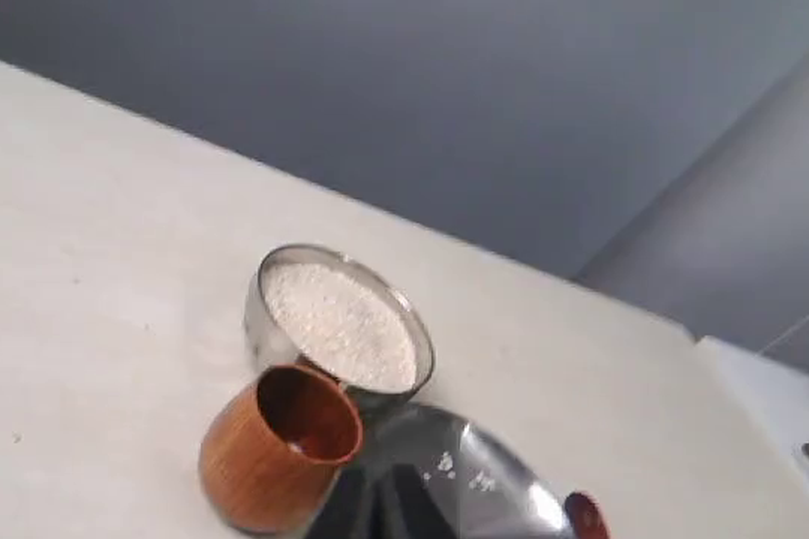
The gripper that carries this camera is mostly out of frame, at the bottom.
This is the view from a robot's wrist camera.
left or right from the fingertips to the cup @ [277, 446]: left
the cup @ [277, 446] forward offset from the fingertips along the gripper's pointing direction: 21.4 centimeters
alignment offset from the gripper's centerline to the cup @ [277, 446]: 4.6 centimeters left; 10.9 centimeters down
